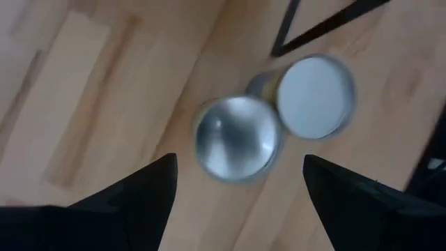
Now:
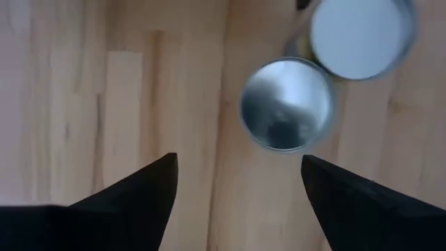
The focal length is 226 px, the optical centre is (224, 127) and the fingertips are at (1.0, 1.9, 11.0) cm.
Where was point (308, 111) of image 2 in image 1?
[255, 149]
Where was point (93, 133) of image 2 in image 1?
[14, 91]
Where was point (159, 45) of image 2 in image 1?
[132, 30]
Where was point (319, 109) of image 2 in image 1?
[265, 151]
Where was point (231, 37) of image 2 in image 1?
[207, 52]
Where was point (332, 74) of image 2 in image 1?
[284, 125]
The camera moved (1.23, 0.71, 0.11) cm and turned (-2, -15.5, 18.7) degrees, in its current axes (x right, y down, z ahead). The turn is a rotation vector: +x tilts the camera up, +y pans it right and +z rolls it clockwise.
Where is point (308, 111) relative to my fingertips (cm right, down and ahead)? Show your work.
In image 1: (255, 149)
Lens distortion: small
Corrected for the turn = (255, 149) rotated by (2, 15.5, -18.7) degrees = (325, 120)
Parallax in x = 325 - 308 = 17 px
Pixels from centre = 325 - 224 = 101 px
Depth = (focal length · move right - pixels from centre · move ahead) / parallax = (226 · 1.23 - 101 · 0.11) / 17 = (277.98 - 11.11) / 17 = 266.87 / 17 = 15.7 cm
Right of the camera = (x - centre x) · depth / focal length = (308 - 224) · 15.7 / 226 = 5.8 cm
Down from the camera = (y - centre y) · depth / focal length = (111 - 127) · 15.7 / 226 = -1.1 cm
From the fingertips = (right, down, depth) - fingertips = (5.8, -1.1, 15.7) - (1.0, 1.9, 11.0) = (4.8, -3.0, 4.7) cm
Between the fingers? no
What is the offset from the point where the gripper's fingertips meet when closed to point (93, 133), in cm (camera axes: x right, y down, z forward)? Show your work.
In image 1: (14, 91)
Lens distortion: small, but there's too little parallax to triangulate reliably
Estimated depth ≈ 27.2 cm
Right of the camera = (x - centre x) · depth / focal length = (93 - 224) · 27.2 / 226 = -15.8 cm
Down from the camera = (y - centre y) · depth / focal length = (133 - 127) · 27.2 / 226 = 0.7 cm
From the fingertips = (right, down, depth) - fingertips = (-15.8, 0.7, 27.2) - (1.0, 1.9, 11.0) = (-16.8, -1.2, 16.2) cm
Between the fingers? no
